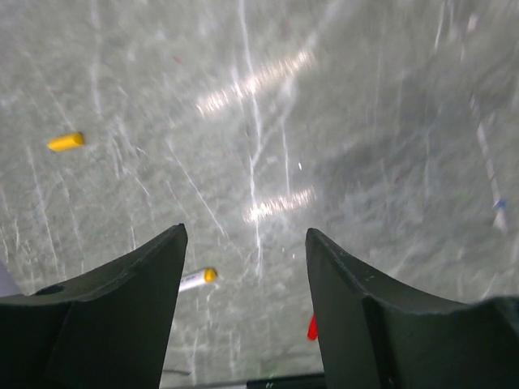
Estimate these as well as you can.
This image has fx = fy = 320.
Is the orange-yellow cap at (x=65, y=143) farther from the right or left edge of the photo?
Right.

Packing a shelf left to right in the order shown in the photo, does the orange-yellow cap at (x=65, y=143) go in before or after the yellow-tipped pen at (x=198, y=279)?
Before.

